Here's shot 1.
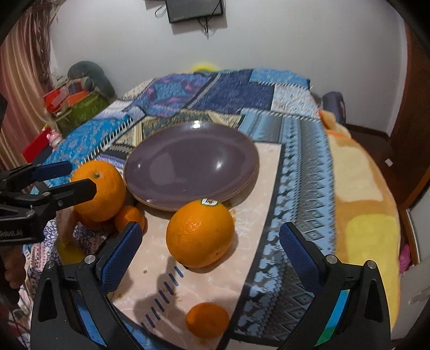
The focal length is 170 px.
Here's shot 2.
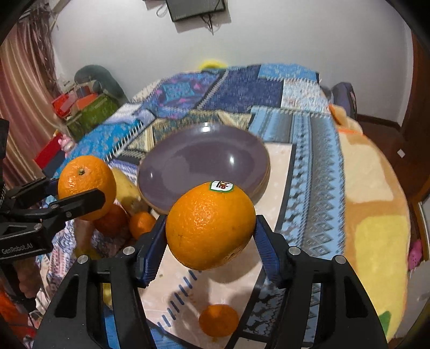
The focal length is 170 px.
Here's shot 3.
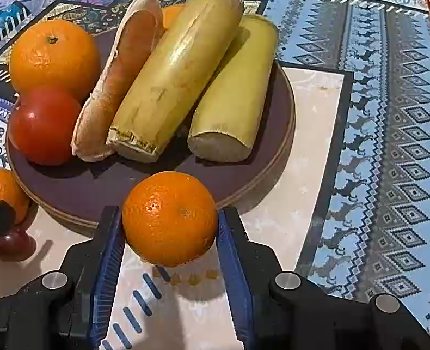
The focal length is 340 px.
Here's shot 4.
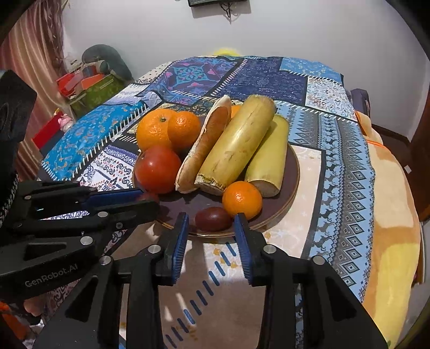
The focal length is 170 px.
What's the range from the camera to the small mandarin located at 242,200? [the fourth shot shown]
approx. 13.0 cm
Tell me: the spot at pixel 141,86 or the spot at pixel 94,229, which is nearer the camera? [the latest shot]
the spot at pixel 94,229
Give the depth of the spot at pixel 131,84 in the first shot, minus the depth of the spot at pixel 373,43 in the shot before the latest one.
97.7 cm
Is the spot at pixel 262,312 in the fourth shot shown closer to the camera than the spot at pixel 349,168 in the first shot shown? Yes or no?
yes
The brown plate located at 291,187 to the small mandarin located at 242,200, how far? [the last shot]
approx. 5.9 cm
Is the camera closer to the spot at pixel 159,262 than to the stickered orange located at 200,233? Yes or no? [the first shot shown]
no
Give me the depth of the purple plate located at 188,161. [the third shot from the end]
approx. 26.4 cm
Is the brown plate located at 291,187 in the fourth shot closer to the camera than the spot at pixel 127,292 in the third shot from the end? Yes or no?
no
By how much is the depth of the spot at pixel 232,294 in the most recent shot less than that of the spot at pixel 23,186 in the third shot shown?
5.9 cm
